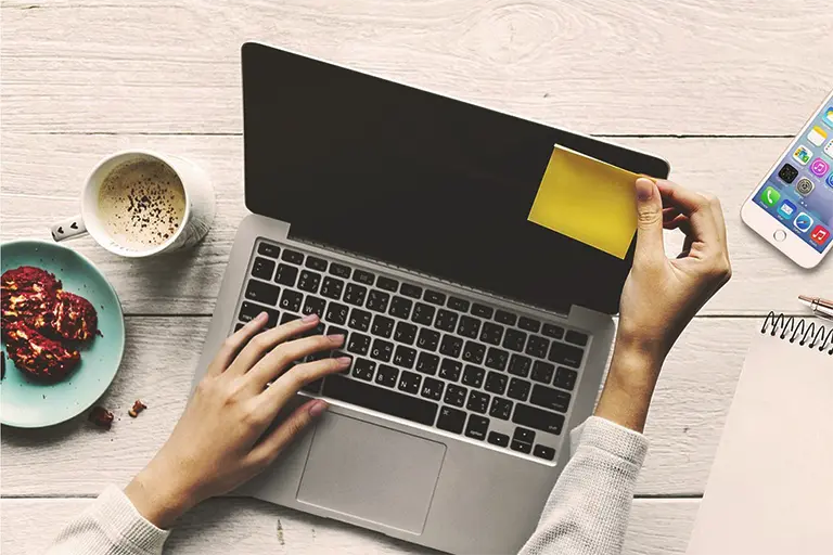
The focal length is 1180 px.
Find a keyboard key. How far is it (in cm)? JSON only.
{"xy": [381, 399], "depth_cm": 93.4}
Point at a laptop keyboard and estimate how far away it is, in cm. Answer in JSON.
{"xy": [426, 351], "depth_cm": 92.8}
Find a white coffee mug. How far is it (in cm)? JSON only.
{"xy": [182, 232], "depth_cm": 91.0}
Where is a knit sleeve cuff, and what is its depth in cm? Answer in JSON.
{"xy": [611, 439], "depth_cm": 86.8}
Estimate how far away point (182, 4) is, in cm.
98.1
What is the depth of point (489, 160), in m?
0.869
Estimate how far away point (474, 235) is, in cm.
90.3
